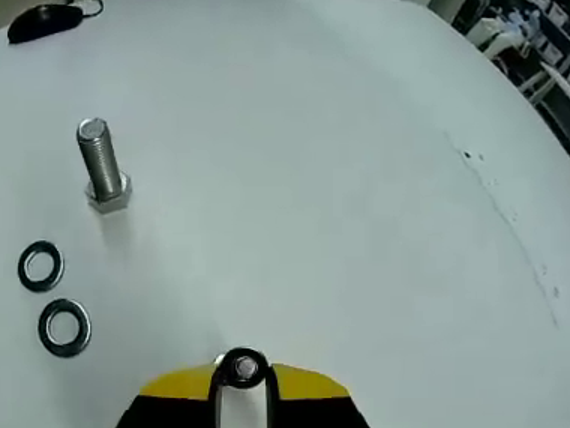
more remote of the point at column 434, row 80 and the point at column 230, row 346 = point at column 434, row 80
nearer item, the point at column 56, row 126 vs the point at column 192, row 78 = point at column 56, row 126
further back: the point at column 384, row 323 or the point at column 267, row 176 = point at column 267, row 176
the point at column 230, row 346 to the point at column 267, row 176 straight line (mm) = 128
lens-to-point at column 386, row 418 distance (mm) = 172
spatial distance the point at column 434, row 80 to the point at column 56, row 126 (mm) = 514
